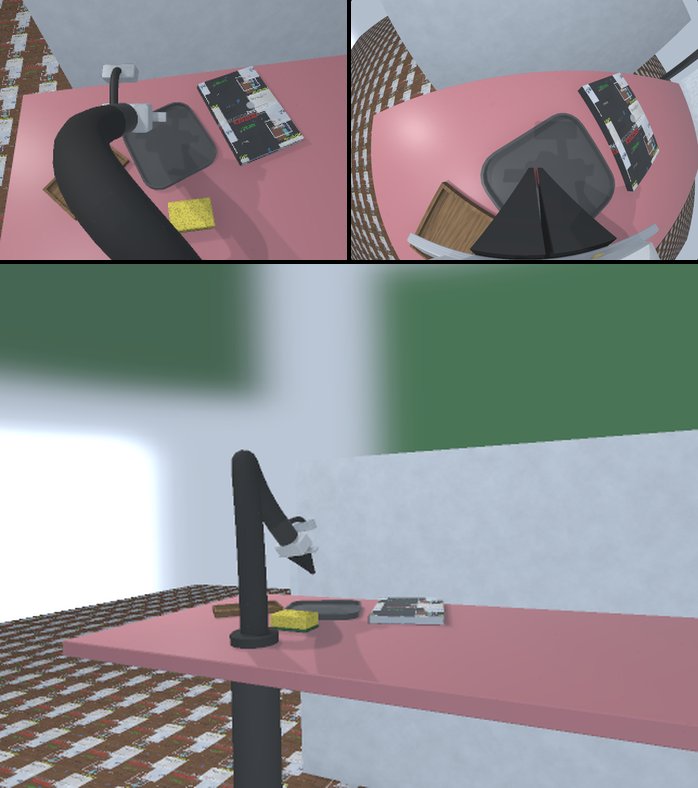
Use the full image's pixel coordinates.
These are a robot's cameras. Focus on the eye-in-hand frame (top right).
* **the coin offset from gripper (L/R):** 22.7 centimetres to the right.
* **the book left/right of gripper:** Right.
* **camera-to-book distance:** 21.6 centimetres.
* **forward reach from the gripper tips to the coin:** 13.4 centimetres.
